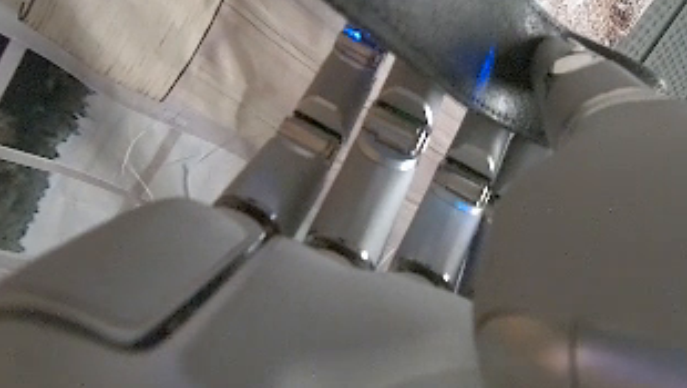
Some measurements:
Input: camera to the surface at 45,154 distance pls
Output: Roughly 46.9 cm.
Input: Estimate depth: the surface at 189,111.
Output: The camera is 46.2 cm from the surface at 189,111.
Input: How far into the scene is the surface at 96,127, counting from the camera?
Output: About 46.0 cm.
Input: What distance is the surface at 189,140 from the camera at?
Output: About 47.8 cm from the camera.
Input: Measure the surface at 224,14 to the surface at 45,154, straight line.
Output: 19.1 cm or so.
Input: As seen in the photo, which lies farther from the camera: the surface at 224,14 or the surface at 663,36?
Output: The surface at 663,36 is more distant.
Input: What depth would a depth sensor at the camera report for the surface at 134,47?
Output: It's roughly 41.9 cm from the lens.
